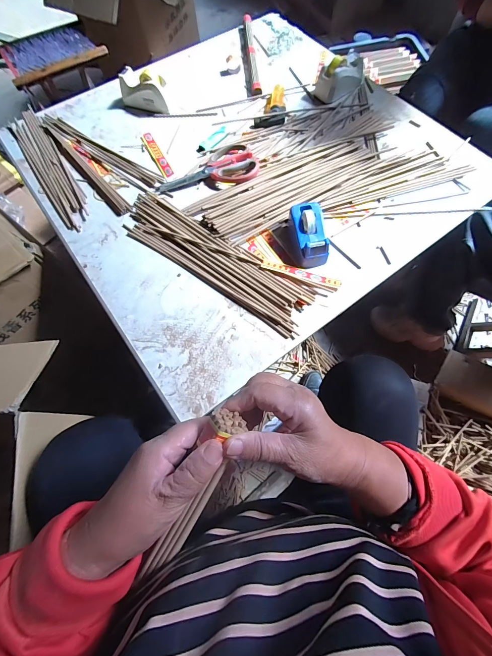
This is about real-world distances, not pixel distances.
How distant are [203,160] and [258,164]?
0.118 m

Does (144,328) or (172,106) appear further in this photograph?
(172,106)

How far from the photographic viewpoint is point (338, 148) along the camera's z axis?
59.3 centimetres

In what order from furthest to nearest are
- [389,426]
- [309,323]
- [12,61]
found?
[12,61], [309,323], [389,426]

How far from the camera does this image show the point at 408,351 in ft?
2.921

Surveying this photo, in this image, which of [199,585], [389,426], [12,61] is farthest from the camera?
[12,61]

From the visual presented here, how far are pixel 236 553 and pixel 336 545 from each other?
0.078m

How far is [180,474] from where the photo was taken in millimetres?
205

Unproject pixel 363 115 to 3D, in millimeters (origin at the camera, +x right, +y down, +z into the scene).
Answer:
(264, -474, 646)

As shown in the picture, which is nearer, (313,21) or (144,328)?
(144,328)

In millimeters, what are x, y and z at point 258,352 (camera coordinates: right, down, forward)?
(20, 39, 452)

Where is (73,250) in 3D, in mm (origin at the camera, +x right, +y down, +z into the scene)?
(-310, -139, 544)

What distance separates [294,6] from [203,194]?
6.161ft

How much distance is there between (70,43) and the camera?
3.486ft

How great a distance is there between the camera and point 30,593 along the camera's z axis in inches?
7.49

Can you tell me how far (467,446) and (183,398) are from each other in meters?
0.629

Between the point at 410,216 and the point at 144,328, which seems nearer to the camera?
the point at 144,328

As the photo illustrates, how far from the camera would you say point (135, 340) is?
0.473 meters

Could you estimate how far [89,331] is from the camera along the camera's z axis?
0.916 m

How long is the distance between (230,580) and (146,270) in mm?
453

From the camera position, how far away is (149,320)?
0.486 m

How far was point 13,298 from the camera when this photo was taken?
620 mm

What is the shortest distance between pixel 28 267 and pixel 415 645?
0.756 meters
